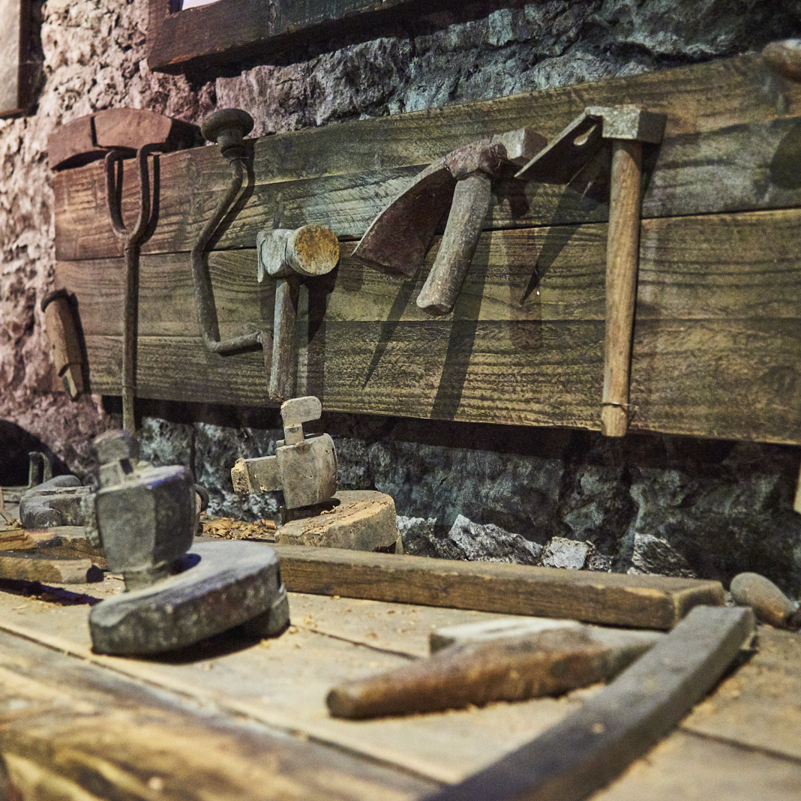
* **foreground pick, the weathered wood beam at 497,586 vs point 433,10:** The weathered wood beam at 497,586
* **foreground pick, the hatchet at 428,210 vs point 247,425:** The hatchet at 428,210
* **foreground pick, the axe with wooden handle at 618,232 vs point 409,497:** The axe with wooden handle at 618,232
